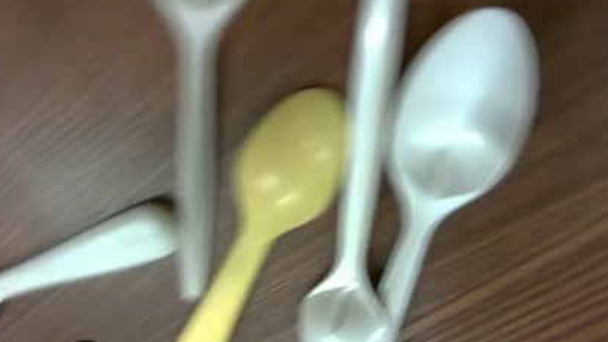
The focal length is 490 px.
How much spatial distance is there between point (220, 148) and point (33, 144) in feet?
0.257

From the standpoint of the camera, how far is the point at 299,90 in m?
0.161

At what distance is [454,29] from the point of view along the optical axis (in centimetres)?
13.4

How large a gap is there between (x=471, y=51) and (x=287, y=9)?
5.8cm

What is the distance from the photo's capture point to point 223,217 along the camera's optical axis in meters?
0.183

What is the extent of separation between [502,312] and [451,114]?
77 mm

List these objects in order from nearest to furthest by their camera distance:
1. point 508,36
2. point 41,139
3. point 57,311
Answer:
point 508,36 → point 41,139 → point 57,311

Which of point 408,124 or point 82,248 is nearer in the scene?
point 408,124

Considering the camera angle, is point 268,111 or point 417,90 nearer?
point 417,90

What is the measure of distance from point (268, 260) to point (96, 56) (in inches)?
3.80

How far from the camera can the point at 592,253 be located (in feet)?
0.508

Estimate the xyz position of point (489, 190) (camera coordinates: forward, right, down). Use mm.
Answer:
(157, 60, 6)

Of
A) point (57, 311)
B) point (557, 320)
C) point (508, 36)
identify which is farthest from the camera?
point (57, 311)

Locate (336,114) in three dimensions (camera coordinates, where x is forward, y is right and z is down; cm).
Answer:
(15.8, 1.1, -1.8)

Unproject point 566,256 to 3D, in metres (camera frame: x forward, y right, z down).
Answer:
(0.157, 0.087, 0.028)

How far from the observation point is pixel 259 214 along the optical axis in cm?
16.7

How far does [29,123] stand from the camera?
18.9 cm

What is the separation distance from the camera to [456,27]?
0.440 ft

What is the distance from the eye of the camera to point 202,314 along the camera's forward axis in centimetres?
19.3

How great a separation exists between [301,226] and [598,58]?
0.352 feet

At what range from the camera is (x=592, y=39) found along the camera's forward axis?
5.41 inches

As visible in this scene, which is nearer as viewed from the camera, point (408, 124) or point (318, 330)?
point (408, 124)

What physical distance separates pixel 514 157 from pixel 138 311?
0.161 meters
